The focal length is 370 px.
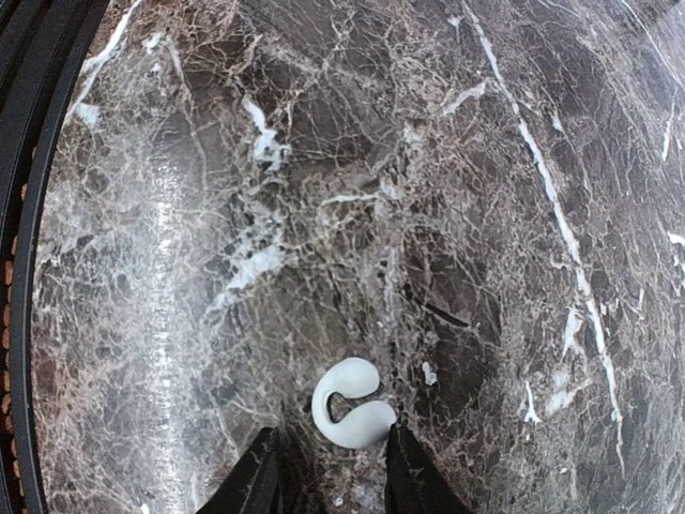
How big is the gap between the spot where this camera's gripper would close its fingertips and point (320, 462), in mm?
15

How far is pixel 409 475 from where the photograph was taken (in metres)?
0.069

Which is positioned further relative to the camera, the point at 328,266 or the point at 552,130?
the point at 552,130

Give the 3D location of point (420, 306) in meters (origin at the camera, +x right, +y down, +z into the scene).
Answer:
(0.029, 0.016, 0.117)

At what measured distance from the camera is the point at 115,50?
122mm

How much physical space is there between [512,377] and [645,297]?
95mm

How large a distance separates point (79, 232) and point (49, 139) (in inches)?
1.79

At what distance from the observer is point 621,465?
0.115 m

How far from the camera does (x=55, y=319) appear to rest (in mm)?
98

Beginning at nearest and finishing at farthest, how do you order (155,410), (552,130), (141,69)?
(155,410) < (141,69) < (552,130)

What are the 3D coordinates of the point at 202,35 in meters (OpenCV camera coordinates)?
(-0.054, -0.093, 0.128)

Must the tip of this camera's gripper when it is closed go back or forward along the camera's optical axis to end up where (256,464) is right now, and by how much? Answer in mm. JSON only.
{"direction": "back", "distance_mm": 22}

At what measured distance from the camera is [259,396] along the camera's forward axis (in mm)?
104

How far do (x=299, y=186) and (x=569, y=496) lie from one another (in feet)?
0.547

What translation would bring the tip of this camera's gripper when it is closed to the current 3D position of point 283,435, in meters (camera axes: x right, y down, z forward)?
(-0.015, 0.002, 0.009)

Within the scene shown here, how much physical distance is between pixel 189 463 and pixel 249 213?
3.24 inches

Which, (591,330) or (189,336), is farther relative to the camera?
(591,330)

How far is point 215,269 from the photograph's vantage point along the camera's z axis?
4.34 inches

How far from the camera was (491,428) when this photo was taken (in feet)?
0.366

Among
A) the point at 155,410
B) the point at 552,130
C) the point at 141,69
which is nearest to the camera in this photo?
the point at 155,410

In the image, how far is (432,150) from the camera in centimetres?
13.1

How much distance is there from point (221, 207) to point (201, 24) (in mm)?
88

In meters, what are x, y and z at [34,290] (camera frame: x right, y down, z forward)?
(-0.104, 0.011, 0.098)

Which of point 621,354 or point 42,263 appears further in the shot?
point 621,354

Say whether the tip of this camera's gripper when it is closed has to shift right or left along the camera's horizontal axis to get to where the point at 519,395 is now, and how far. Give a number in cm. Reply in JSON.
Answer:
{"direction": "right", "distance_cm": 6.8}

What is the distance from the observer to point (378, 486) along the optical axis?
0.337 feet

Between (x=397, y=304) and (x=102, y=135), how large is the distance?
123 mm
